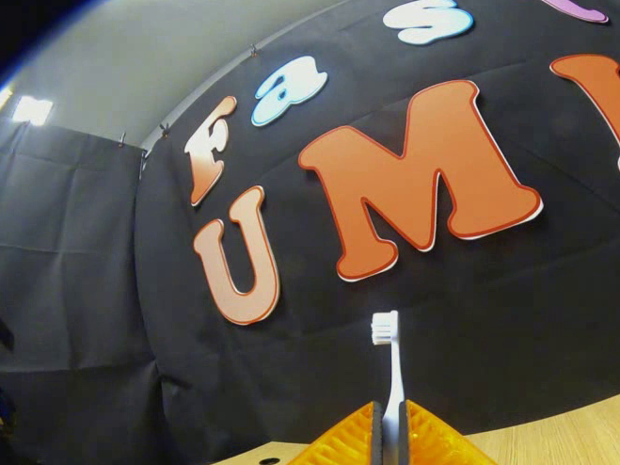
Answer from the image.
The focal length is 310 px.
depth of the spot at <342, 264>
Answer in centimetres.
About 49.5 centimetres
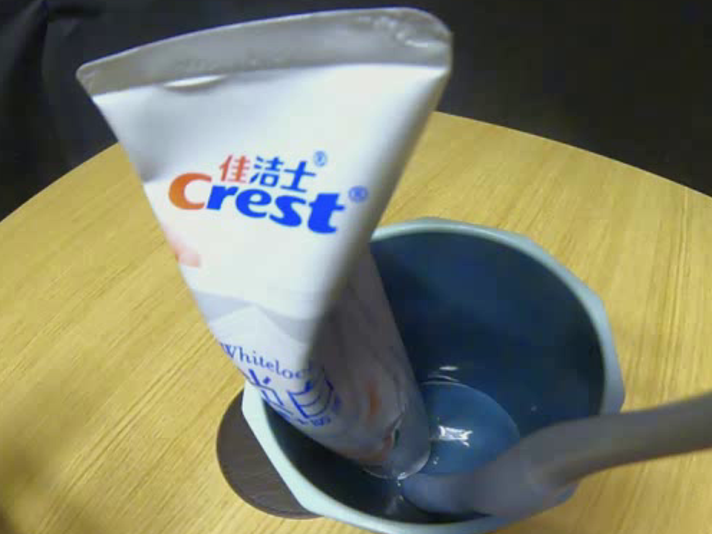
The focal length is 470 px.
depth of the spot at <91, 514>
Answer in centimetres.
About 21.4 centimetres
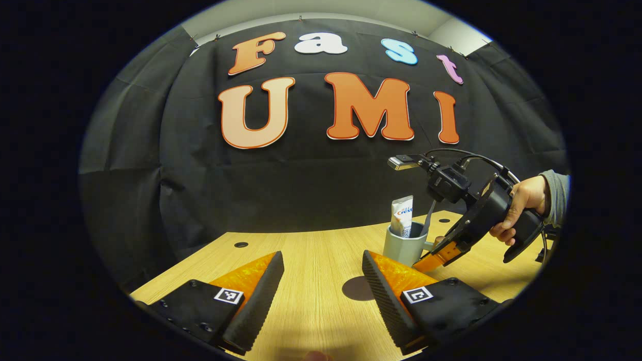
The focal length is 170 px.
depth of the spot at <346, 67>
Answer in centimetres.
About 51.2 centimetres
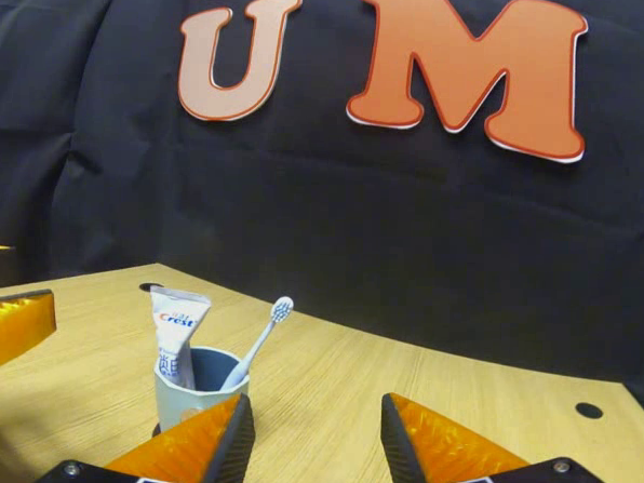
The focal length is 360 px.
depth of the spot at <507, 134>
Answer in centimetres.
About 40.1 centimetres
